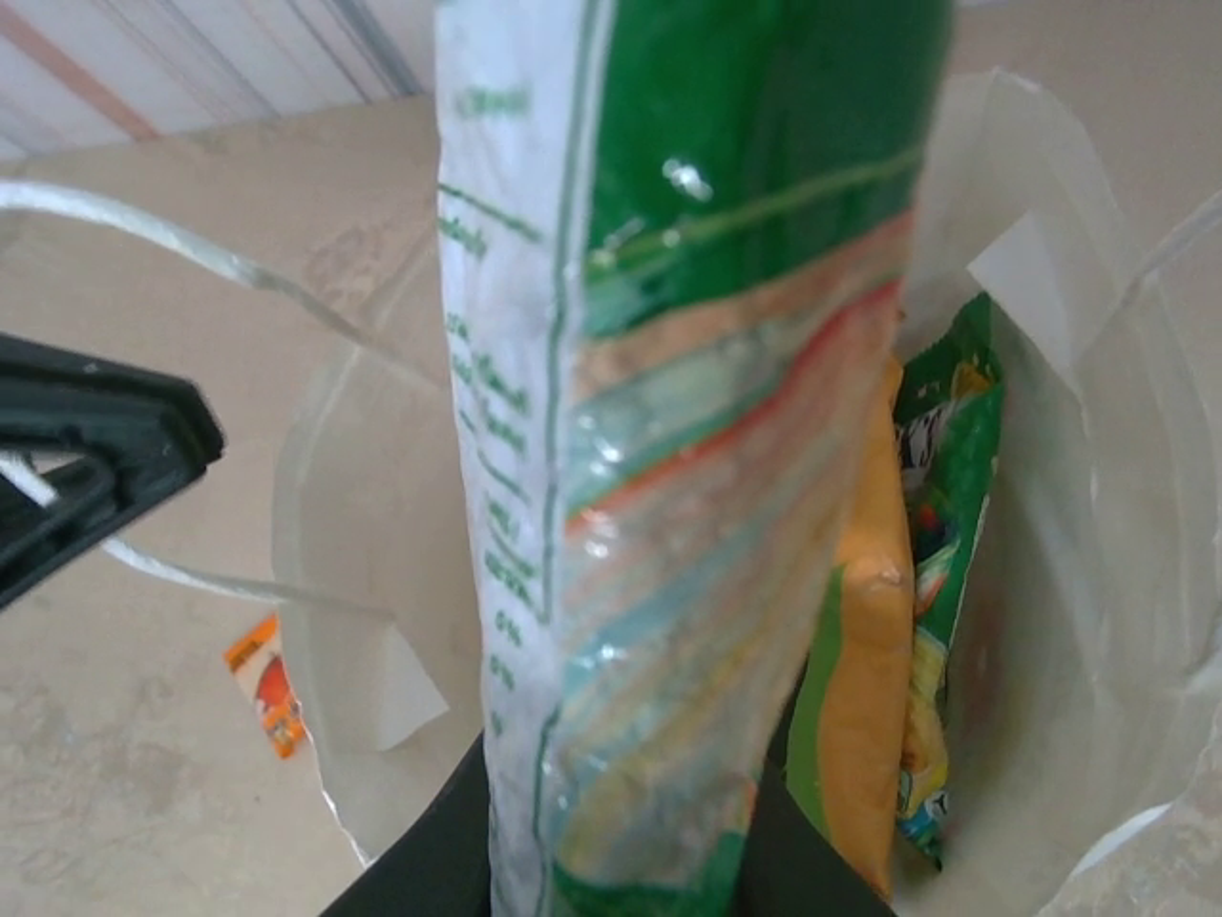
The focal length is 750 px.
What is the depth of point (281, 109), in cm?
60.9
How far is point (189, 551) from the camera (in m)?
0.520
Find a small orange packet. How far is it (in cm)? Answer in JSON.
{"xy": [256, 660], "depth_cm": 46.2}
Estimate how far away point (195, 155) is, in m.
0.633
